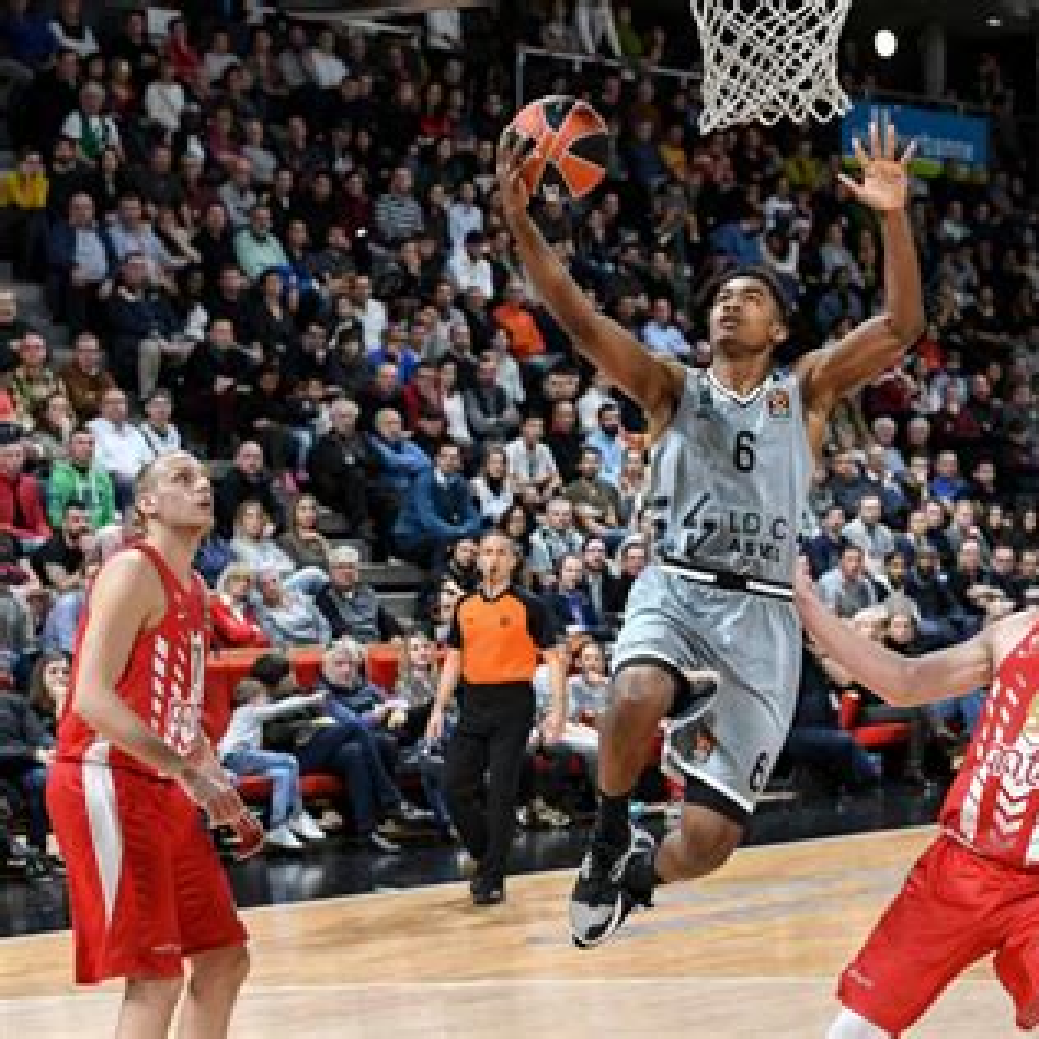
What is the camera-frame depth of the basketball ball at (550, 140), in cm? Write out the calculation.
Edge pixels: (501, 144), (612, 144)
Real size across the view: about 27.1 cm
Apparent size = 612 - 501 = 111 px
Focal length: about 2660 px
Distance from the camera = focal length * real size / apparent size = 2660 * 27.1 / 111 = 649.4 cm
